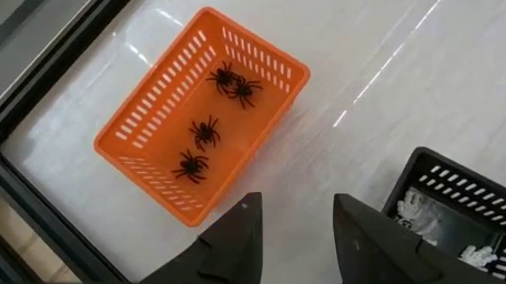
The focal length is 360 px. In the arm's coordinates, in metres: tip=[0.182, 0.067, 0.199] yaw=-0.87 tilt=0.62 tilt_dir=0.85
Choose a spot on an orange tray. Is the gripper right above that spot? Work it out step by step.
Orange tray: at (145, 137)
Spot straight below the gripper: (304, 231)
Error right in the picture ≈ -0.142 m
Error up in the picture ≈ 0.084 m
Picture right, in the arm's axes = (cos(yaw), sin(yaw)) = (cos(-0.87), sin(-0.87)) = (0.645, -0.764)
Picture up, in the arm's axes = (-sin(yaw), cos(yaw)) = (0.764, 0.645)
Move = error right × picture right + error up × picture up = -0.142 × (0.645, -0.764) + 0.084 × (0.764, 0.645) = (-0.027, 0.163) m
Goal = tip + move = (0.182, 0.067) + (-0.027, 0.163) = (0.155, 0.230) m
Length of the move = √((-0.027)² + 0.163²) = 0.165 m
Lined up (within 0.02 m)? 0.165 ≥ 0.02, so no
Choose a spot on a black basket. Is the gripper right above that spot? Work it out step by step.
Black basket: at (491, 216)
Spot straight below the gripper: (304, 231)
Error right in the picture ≈ 0.147 m
Error up in the picture ≈ 0.010 m
Picture right, in the arm's axes = (cos(yaw), sin(yaw)) = (cos(-0.87), sin(-0.87)) = (0.645, -0.764)
Picture up, in the arm's axes = (-sin(yaw), cos(yaw)) = (0.764, 0.645)
Move = error right × picture right + error up × picture up = 0.147 × (0.645, -0.764) + 0.010 × (0.764, 0.645) = (0.102, -0.106) m
Goal = tip + move = (0.182, 0.067) + (0.102, -0.106) = (0.284, -0.039) m
Length of the move = √(0.102² + (-0.106)²) = 0.147 m
Lined up (within 0.02 m)? 0.147 ≥ 0.02, so no
